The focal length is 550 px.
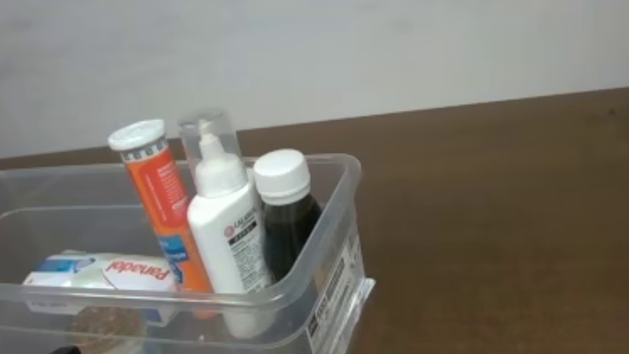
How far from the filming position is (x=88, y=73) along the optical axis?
0.705 metres

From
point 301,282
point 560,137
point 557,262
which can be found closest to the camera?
point 301,282

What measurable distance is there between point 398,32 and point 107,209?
1.154 feet

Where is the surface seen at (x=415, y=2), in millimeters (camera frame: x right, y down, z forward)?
(108, -185, 573)

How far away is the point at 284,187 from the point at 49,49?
20.83 inches

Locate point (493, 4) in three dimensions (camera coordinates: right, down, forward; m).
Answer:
(0.186, -0.180, 0.556)

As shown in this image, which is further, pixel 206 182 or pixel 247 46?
pixel 247 46

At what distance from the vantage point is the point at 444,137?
54.5 centimetres

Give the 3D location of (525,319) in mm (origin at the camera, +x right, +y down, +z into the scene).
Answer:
(125, 84, 315)

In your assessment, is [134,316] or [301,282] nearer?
[301,282]

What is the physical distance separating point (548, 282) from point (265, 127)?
1.393ft

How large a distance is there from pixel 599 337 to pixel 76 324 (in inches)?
11.09

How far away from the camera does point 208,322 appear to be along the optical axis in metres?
0.260

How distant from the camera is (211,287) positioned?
1.194ft

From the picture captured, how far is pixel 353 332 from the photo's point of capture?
1.103 ft

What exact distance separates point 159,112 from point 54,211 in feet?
0.943

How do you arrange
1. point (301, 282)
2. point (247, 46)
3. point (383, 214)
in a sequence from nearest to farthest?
1. point (301, 282)
2. point (383, 214)
3. point (247, 46)

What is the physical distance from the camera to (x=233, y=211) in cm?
31.8

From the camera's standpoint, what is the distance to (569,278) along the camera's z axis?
0.334m

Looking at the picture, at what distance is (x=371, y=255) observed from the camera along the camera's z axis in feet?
1.323

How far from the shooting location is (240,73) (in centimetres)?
65.9

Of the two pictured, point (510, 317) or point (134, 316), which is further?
point (510, 317)

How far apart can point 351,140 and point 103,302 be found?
0.359m
